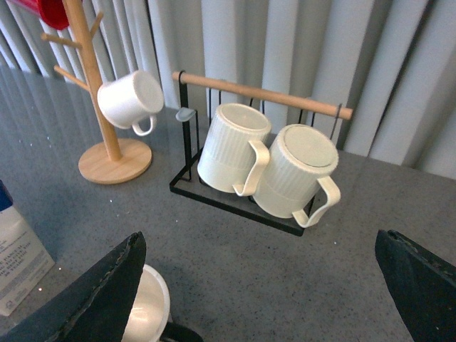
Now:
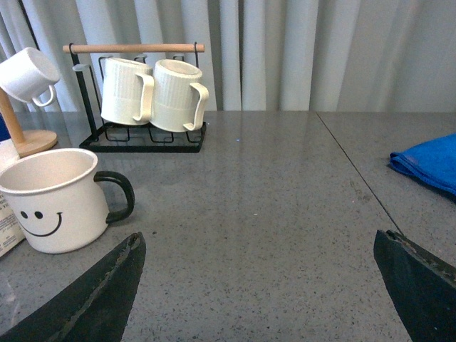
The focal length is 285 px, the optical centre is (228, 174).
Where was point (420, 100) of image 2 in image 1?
out of view
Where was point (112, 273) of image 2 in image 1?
on the gripper
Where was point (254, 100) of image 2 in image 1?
[389, 150]
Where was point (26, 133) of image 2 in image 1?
[121, 145]
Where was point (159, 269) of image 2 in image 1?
out of view
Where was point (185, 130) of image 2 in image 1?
[293, 217]
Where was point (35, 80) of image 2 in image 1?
[136, 111]
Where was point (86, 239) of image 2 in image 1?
out of view
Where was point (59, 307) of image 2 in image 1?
on the gripper
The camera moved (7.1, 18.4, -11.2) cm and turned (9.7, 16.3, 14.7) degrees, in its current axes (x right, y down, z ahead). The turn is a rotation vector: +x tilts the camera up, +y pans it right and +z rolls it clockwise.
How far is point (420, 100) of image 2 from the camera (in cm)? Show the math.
In image 1: out of view, so can't triangulate
Depth by eye ≈ 72.9 cm
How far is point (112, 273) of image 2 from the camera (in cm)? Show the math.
In image 1: it moves with the camera, so can't triangulate
Depth by eye ≈ 7.7 cm
